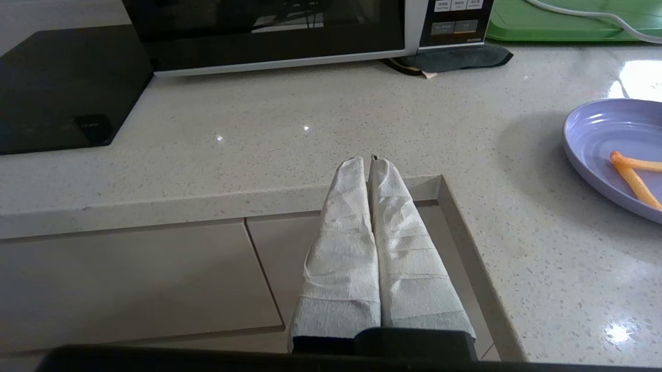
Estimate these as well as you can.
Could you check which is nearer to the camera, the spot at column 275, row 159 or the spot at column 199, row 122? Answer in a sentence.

Of the spot at column 275, row 159 and the spot at column 199, row 122, the lower depth value goes to the spot at column 275, row 159.

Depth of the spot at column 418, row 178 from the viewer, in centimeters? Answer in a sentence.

Relative to the camera, the spot at column 418, row 178 sits at a depth of 35.3 cm.

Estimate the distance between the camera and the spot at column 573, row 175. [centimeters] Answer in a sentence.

Looking through the camera, the spot at column 573, row 175 is about 34.3 cm away.

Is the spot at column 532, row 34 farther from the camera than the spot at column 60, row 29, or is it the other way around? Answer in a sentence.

Measured from the camera, the farther of the spot at column 532, row 34 and the spot at column 60, row 29 is the spot at column 60, row 29.

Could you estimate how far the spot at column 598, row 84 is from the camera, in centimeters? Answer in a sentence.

The spot at column 598, row 84 has a depth from the camera of 46.3 cm.

